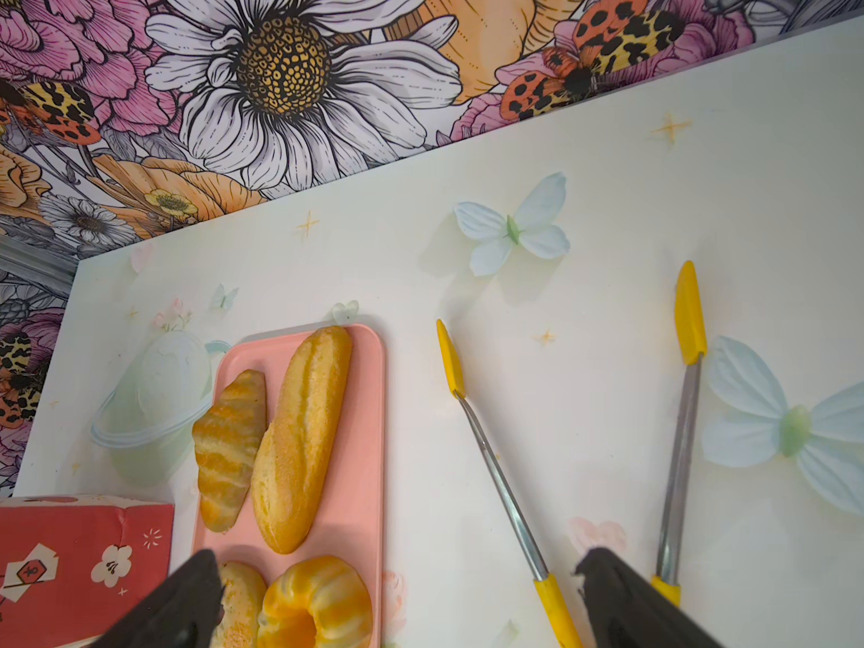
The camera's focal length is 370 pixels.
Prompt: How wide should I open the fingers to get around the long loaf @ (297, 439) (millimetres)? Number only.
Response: 64

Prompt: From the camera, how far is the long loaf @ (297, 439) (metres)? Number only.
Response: 0.334

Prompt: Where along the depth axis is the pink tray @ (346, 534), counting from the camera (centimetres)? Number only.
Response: 33.8

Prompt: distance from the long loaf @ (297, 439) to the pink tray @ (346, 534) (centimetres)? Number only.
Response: 9.1

